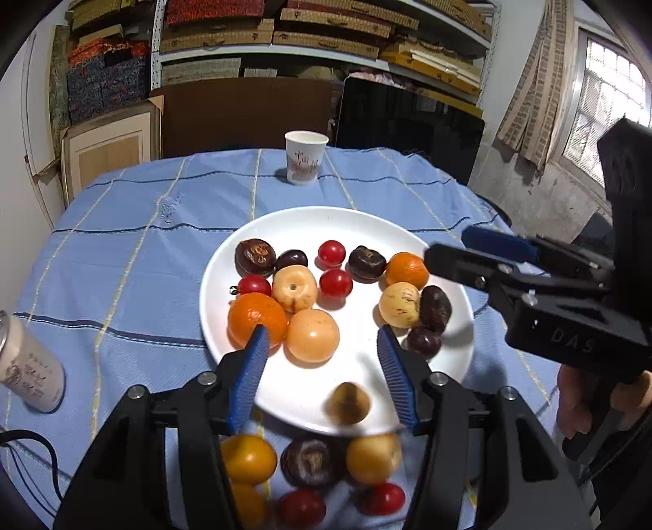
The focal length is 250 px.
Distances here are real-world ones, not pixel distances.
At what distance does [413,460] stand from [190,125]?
1.323 m

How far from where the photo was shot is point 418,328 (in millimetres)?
202

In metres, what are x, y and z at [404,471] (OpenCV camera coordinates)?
(0.064, 0.157, 0.140)

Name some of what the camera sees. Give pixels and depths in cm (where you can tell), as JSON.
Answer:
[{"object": "white plate", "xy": [310, 224], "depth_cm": 29.8}, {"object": "paper cup", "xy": [306, 157], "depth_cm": 37.4}, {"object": "blurred brown kiwi", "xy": [349, 403], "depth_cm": 14.3}, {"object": "drink can", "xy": [27, 369]}]

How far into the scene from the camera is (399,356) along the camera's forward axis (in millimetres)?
89

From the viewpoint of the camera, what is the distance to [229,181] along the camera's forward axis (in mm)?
391

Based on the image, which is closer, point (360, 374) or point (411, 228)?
point (360, 374)

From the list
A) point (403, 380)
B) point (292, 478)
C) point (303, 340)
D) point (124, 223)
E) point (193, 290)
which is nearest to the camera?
point (403, 380)

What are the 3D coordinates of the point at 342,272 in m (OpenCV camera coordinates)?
(0.017, 0.003, 0.223)

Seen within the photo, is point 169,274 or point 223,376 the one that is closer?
point 223,376

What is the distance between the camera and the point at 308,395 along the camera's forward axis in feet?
0.558

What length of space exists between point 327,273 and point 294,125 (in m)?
1.121

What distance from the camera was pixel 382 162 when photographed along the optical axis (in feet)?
1.784

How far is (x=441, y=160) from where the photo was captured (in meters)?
1.309

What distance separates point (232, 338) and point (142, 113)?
1.221m

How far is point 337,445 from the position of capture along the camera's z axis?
0.463 feet

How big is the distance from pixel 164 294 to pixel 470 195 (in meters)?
0.616

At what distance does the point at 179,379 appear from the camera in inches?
6.51
